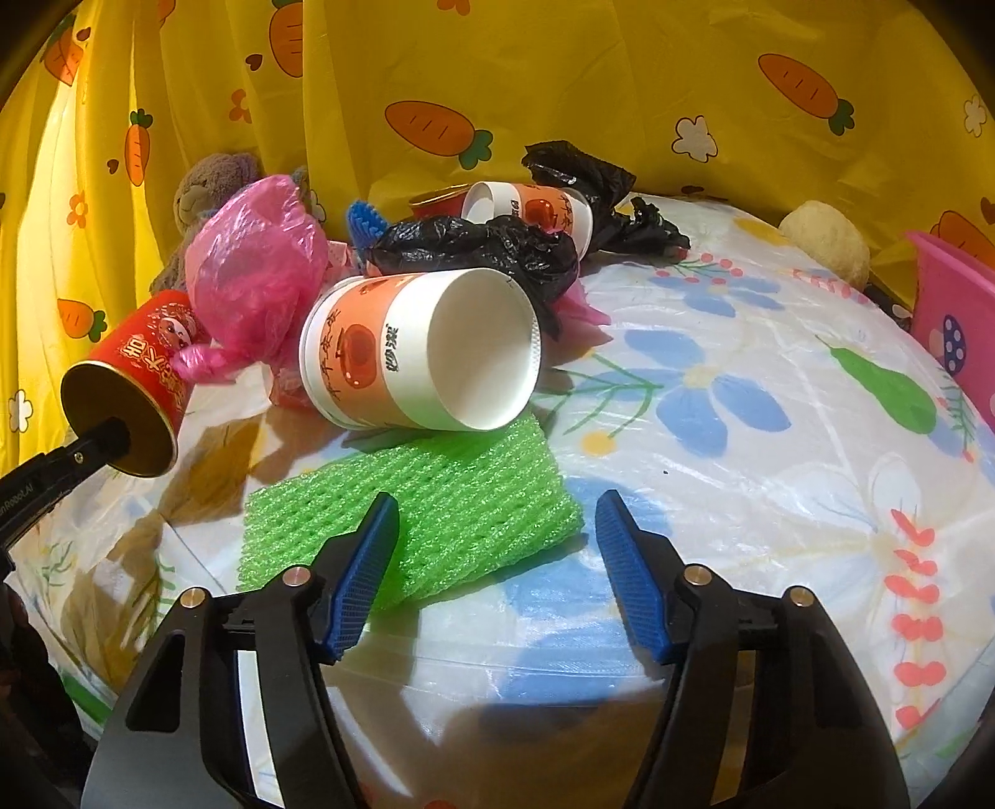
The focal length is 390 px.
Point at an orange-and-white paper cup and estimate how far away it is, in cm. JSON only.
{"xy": [423, 349], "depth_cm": 11.2}
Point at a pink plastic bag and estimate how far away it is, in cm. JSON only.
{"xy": [254, 282], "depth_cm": 12.8}
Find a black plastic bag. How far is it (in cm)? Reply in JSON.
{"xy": [540, 259], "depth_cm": 16.4}
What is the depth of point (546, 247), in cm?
16.9
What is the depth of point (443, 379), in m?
0.116
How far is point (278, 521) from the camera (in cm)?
11.8
